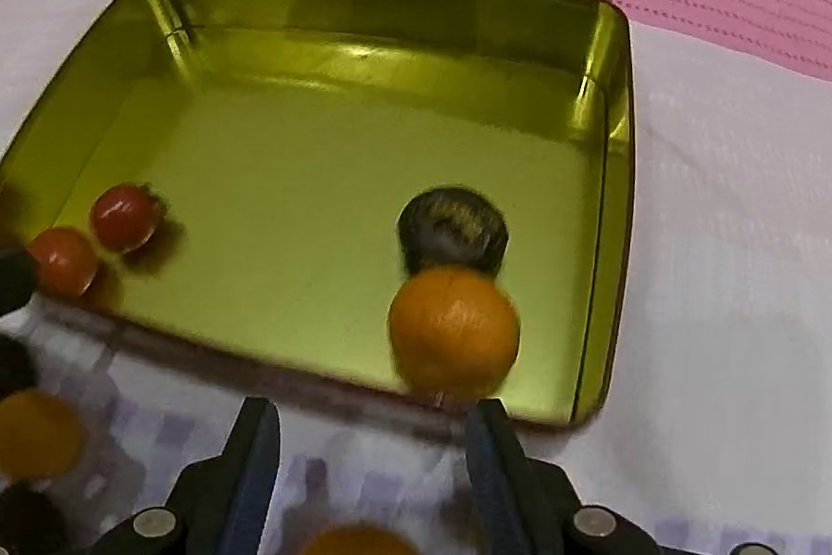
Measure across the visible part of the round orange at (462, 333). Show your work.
Physical span: about 4.0 cm
Edge pixels: (388, 321), (518, 343)
Span in the image = sqrt((518 - 388)^2 + (343 - 321)^2) = 132 px
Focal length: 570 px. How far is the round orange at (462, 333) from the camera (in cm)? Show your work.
Depth = focal length * physical span / span in the image = 570 * 4.0 / 132 = 17.3 cm
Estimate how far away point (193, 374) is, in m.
0.205
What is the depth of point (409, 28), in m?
0.256
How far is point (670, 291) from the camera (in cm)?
20.1
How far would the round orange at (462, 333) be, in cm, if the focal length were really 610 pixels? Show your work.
Depth = focal length * physical span / span in the image = 610 * 4.0 / 132 = 18.5 cm
